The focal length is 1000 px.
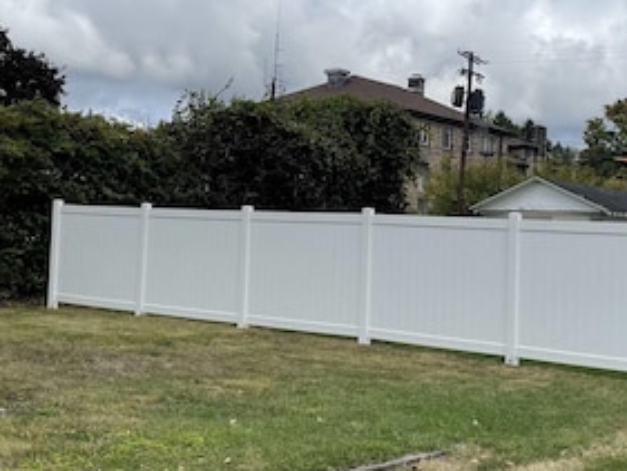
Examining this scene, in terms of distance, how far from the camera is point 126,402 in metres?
7.48

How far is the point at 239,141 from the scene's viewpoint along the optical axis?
2001cm

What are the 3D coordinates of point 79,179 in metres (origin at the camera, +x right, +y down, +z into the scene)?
(-3.85, -0.92, 16.25)

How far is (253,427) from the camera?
675cm

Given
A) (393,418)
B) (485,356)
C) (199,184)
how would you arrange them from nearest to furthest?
(393,418), (485,356), (199,184)

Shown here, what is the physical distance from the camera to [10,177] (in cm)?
1503

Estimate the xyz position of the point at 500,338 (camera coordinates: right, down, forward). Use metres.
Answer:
(2.03, 1.10, 11.03)

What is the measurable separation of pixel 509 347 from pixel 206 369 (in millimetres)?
3416

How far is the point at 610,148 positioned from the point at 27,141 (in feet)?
217

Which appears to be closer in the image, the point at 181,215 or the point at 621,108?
the point at 181,215

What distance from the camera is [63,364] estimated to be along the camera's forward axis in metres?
9.39

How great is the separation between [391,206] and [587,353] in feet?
49.2

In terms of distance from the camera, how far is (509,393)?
881 cm

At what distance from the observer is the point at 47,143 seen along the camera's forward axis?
1568 centimetres

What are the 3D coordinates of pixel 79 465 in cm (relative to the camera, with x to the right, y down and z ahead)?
(-128, 125, 549)

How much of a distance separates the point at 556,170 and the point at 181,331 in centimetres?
4242

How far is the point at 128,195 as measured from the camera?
17.2 m

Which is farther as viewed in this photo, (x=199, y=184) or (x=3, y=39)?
(x=3, y=39)

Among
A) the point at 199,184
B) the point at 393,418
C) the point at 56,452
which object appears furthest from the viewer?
the point at 199,184

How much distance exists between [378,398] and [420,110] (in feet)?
179

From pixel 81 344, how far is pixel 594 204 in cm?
2354

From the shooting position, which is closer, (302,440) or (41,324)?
(302,440)

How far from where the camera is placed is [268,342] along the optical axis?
39.2 feet
